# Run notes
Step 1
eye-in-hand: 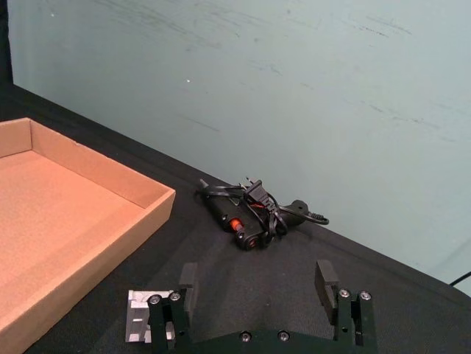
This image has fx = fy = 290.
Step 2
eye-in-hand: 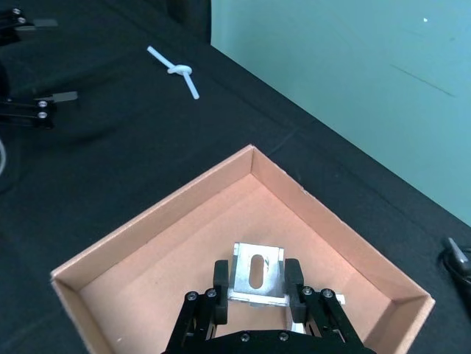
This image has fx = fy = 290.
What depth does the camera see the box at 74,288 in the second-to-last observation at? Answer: 19.5 centimeters
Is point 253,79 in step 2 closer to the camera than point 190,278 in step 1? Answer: Nope
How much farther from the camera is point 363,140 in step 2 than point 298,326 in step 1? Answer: 44.2 centimeters
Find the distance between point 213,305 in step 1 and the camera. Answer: 24.6 centimeters
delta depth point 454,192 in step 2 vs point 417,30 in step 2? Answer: 10.4 centimeters
